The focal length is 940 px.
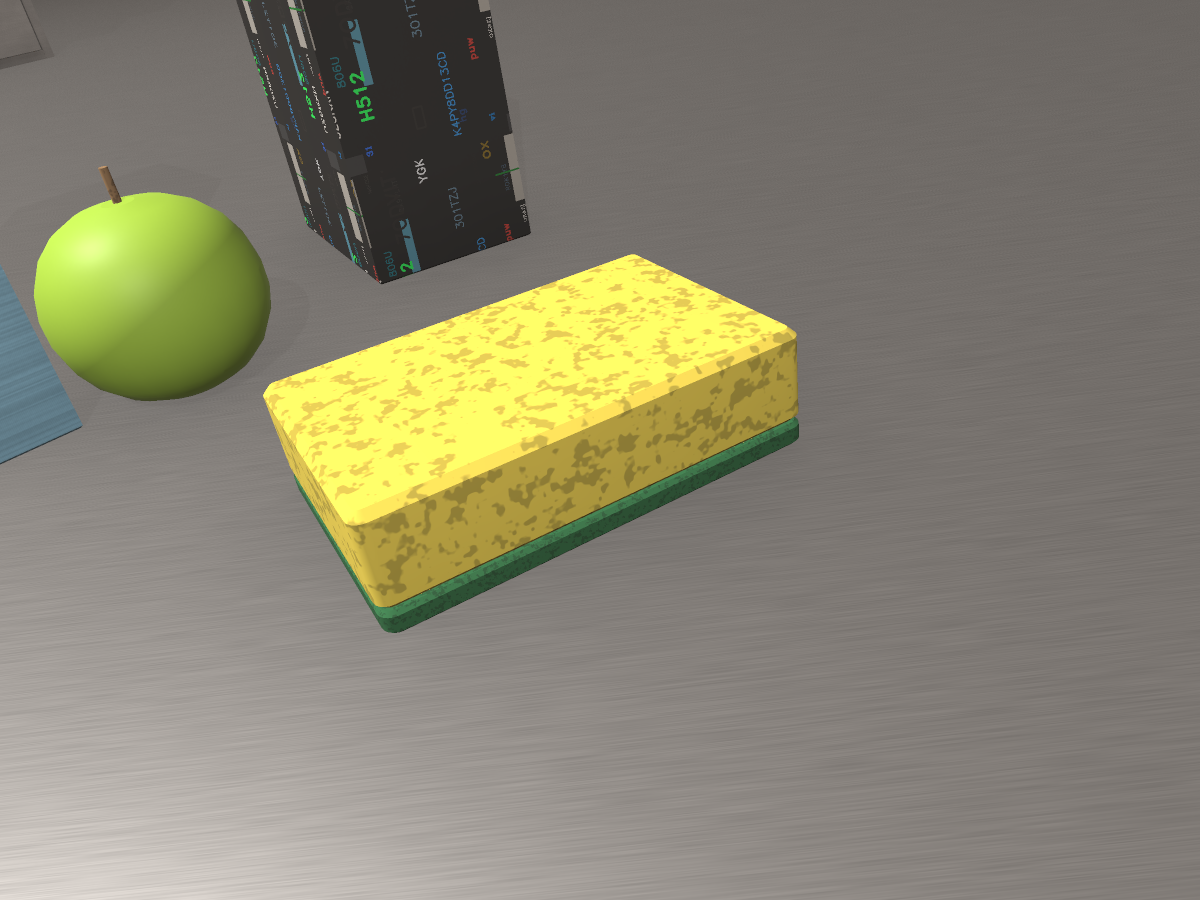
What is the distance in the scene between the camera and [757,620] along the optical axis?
0.587 feet

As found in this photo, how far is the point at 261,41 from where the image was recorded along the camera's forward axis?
36.4cm

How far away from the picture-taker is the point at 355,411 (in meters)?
0.207

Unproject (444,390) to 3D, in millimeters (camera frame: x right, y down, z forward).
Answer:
(-35, -13, 209)

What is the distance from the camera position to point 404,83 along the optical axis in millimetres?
326

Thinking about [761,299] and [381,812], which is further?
[761,299]

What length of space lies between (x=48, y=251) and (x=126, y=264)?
1.10 inches

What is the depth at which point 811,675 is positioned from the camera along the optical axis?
0.544 feet

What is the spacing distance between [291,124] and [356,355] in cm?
19.0

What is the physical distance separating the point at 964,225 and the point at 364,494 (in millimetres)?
241

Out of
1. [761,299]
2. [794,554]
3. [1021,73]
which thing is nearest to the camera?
[794,554]

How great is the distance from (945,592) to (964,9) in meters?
0.586

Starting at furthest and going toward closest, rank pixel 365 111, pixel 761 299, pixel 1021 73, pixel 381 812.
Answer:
pixel 1021 73, pixel 365 111, pixel 761 299, pixel 381 812

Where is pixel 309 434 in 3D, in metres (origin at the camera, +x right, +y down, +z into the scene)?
(-0.062, -0.003, 0.201)

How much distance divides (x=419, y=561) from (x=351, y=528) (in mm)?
16

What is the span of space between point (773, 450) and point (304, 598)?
11.2cm

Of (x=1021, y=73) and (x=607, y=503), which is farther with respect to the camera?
(x=1021, y=73)

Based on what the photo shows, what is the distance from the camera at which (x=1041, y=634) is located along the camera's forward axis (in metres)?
0.166

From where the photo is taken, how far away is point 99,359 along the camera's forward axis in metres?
0.262

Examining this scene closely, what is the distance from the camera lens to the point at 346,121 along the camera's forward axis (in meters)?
0.321

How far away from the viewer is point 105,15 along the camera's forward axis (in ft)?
5.011

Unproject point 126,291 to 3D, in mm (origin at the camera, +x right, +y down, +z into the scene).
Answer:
(-129, -43, 255)
